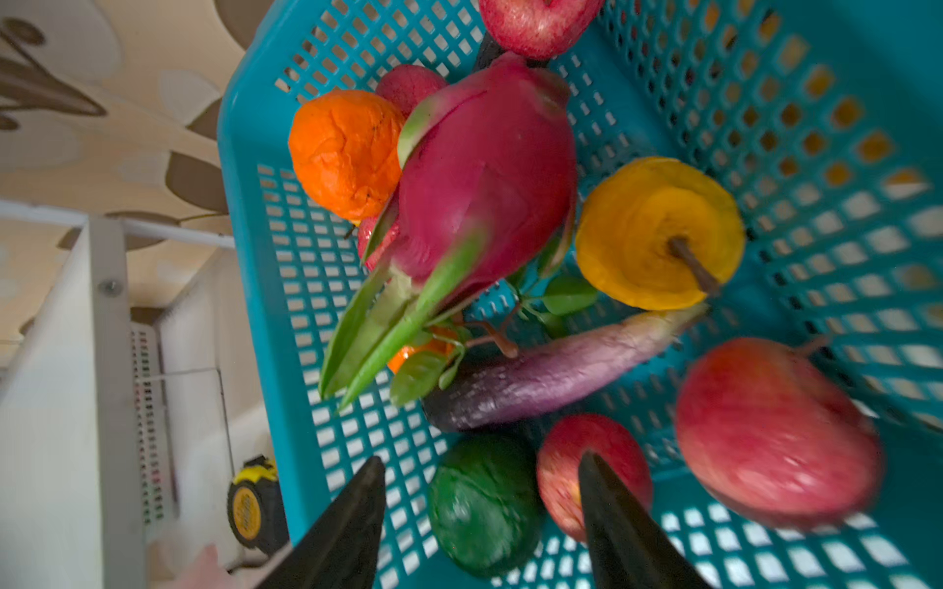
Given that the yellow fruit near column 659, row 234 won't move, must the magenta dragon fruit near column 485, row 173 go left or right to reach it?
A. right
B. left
A.
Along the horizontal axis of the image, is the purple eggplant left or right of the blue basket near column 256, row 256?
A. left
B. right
B.
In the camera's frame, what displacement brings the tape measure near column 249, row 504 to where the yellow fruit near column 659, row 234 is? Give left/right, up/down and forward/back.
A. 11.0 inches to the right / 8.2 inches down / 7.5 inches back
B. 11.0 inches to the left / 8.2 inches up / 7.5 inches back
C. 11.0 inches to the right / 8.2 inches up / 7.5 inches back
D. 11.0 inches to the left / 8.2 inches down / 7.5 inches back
C.
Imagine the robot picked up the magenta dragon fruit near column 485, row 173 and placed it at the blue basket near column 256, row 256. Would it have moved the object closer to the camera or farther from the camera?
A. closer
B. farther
B.
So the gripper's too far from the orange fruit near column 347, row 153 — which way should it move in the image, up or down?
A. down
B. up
B.
